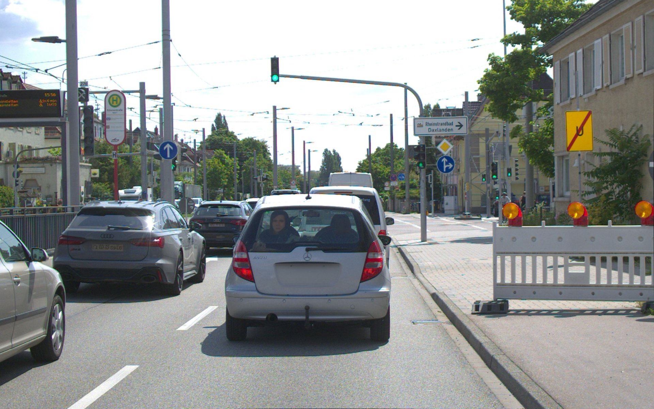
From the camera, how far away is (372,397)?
9.10 meters

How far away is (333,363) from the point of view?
10.9 metres

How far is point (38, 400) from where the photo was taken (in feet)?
29.0

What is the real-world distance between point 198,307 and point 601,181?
19266 mm

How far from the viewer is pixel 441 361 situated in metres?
11.1

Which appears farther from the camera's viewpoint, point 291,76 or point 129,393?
point 291,76

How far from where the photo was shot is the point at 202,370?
34.3ft

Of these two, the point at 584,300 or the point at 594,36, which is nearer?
the point at 584,300

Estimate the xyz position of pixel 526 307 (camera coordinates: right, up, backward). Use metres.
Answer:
(2.64, -1.39, -15.23)

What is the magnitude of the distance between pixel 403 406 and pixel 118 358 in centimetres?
362

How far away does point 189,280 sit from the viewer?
1852cm

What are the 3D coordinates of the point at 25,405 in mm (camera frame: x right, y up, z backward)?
(-2217, -1511, -8652)

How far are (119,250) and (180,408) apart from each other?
9.04 metres

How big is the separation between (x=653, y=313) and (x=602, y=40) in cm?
2003

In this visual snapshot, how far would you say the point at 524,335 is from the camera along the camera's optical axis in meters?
12.2

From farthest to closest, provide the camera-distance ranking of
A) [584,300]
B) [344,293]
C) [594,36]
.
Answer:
[594,36]
[584,300]
[344,293]

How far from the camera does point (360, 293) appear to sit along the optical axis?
11810 millimetres

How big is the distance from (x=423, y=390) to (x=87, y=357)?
356cm

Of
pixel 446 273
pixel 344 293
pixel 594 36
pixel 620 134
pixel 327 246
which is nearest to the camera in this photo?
pixel 344 293

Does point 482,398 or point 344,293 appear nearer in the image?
point 482,398

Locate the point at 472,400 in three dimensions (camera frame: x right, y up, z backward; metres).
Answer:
(1.15, -1.54, -9.08)

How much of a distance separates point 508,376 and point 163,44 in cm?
2847

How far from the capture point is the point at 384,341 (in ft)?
39.5
